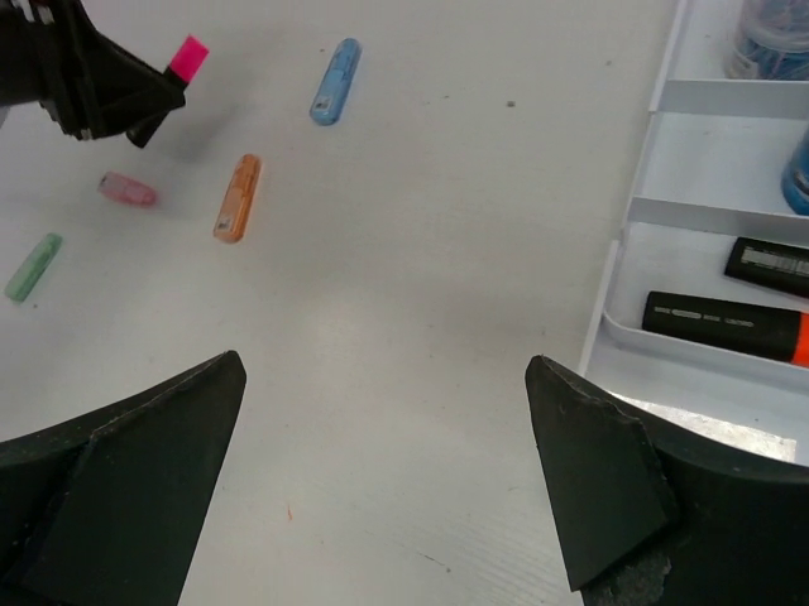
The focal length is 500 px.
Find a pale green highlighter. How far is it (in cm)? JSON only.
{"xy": [33, 268], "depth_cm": 53.6}
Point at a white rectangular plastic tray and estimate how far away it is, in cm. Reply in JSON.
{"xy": [644, 167], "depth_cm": 30.3}
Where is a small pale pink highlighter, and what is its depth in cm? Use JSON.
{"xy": [129, 192], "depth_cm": 50.6}
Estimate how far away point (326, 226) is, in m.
0.411
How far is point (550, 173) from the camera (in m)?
0.349
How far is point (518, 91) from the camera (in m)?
0.377
